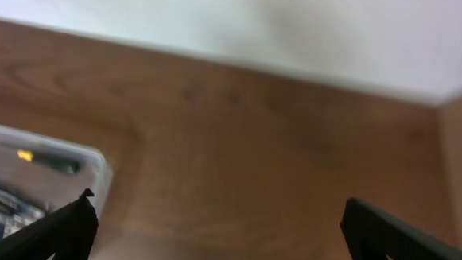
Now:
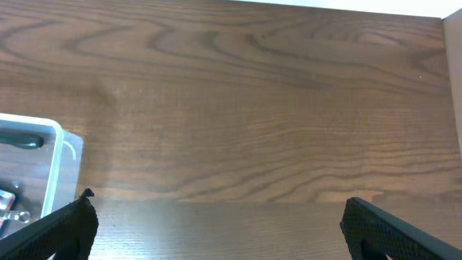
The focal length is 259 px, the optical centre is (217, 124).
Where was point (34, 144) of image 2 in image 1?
[71, 170]
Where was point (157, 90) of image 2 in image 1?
[184, 135]
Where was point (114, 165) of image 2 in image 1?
[137, 199]
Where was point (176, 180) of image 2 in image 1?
[191, 220]
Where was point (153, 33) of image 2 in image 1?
[186, 87]
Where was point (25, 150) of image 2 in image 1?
[62, 175]
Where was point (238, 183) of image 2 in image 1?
[247, 229]
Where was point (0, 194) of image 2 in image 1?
[32, 211]
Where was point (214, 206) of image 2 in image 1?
[223, 249]
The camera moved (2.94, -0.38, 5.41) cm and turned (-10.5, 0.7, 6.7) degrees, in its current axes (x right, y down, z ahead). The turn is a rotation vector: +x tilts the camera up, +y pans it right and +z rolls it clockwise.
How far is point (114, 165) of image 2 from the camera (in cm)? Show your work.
Same point in image 1: (137, 199)
Lens distortion: small
Corrected for the turn = (137, 199) rotated by (10.5, -0.7, -6.7) degrees = (143, 158)
Disparity in x = 143 - 114 = 29 px
Pixels from centre = 143 - 217 = -74 px
Depth = (focal length * move right - pixels from centre * move ahead) / disparity = (259 * 2.94 - (-74) * 5.41) / 29 = (761.46 - (-400.34)) / 29 = 1161.8 / 29 = 40.1 cm
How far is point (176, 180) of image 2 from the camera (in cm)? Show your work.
Same point in image 1: (191, 220)
Lens distortion: small
Corrected for the turn = (191, 220) rotated by (10.5, -0.7, -6.7) degrees = (197, 171)
Disparity in x = 197 - 176 = 21 px
Pixels from centre = 197 - 217 = -20 px
Depth = (focal length * move right - pixels from centre * move ahead) / disparity = (259 * 2.94 - (-20) * 5.41) / 21 = (761.46 - (-108.2)) / 21 = 869.66 / 21 = 41.4 cm
